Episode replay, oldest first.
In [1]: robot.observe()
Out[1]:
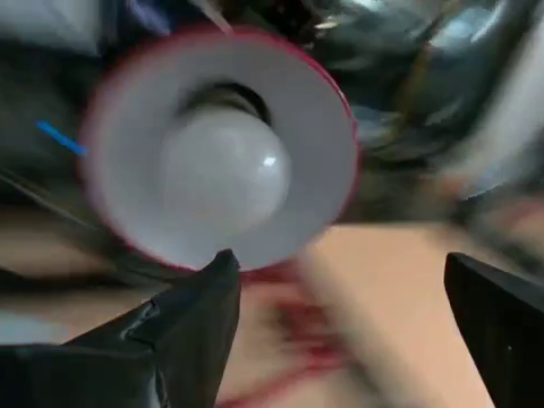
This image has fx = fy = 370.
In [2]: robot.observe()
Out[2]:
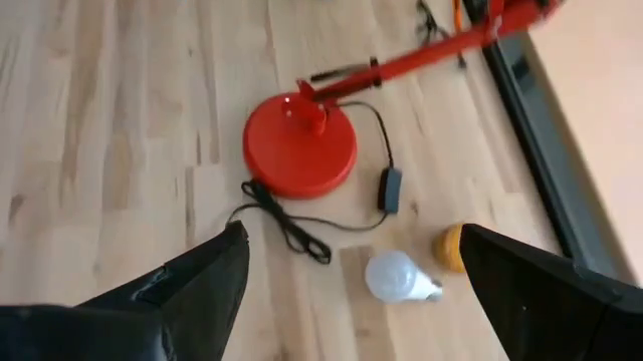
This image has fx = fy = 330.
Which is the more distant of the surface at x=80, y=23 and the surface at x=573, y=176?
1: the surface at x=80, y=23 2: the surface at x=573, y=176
2
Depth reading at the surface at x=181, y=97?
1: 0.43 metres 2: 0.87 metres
1
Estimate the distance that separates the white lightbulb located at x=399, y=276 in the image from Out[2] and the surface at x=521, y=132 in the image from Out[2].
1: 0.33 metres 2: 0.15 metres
1
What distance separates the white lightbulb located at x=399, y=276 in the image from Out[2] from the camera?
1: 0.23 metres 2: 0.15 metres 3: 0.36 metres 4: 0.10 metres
3
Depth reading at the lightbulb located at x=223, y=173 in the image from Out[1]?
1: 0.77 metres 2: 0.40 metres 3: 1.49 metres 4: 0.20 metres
4
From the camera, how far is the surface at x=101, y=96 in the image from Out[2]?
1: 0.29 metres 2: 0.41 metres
2
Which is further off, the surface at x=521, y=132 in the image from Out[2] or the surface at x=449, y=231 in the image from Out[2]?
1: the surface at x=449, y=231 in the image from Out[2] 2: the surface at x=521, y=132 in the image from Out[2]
2
